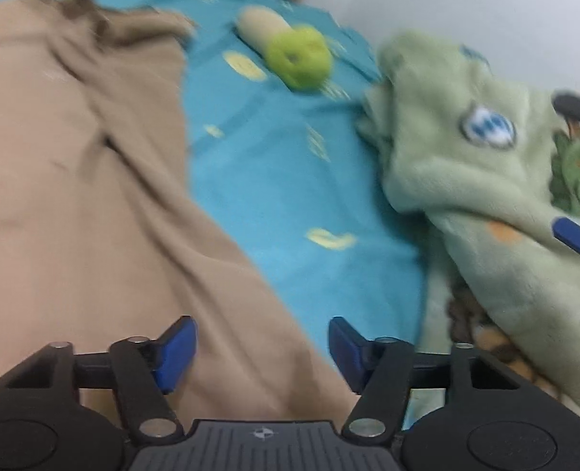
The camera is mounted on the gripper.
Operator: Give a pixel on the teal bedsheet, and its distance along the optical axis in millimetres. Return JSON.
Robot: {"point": [279, 173], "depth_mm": 365}
